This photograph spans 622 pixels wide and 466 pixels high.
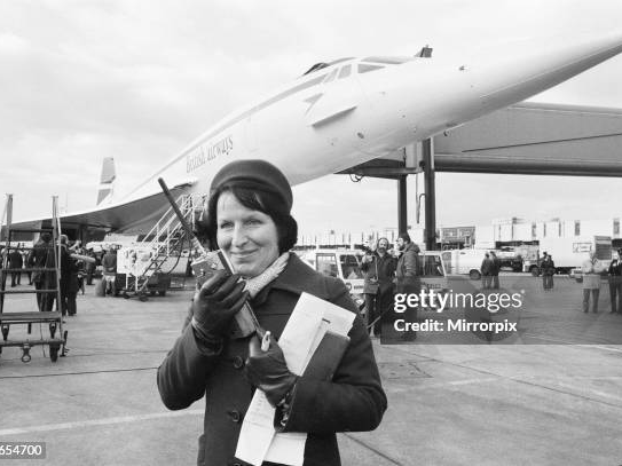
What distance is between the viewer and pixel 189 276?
2350 cm

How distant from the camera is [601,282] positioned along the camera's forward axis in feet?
38.2

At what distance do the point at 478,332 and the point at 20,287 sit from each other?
58.1ft

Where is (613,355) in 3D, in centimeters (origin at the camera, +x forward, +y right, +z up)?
(803, 459, -186)

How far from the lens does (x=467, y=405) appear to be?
513 centimetres

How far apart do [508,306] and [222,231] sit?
8.60 metres

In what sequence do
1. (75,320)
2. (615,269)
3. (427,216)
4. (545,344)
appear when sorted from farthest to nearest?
(427,216) > (615,269) > (75,320) > (545,344)

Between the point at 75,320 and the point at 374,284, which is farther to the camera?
the point at 75,320

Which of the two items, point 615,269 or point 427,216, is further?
point 427,216

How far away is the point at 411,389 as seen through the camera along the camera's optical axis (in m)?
5.69

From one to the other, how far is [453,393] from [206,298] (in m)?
4.76

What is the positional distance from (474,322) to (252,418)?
26.4 feet

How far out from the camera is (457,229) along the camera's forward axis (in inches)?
3056

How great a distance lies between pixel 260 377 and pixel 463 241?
7632 centimetres

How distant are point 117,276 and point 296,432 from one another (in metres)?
16.2

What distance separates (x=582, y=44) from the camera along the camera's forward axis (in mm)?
5766

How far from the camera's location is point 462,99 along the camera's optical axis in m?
6.43

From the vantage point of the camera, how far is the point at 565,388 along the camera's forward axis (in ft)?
19.2

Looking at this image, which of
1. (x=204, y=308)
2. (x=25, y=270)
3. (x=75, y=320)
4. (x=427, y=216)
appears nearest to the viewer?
(x=204, y=308)

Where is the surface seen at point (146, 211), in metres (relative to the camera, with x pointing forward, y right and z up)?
(16.58, -5.11, 0.67)

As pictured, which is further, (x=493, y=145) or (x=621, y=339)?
(x=493, y=145)

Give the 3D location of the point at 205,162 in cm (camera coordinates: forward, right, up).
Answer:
(1056, -208, 140)

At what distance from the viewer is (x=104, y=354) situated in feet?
24.6
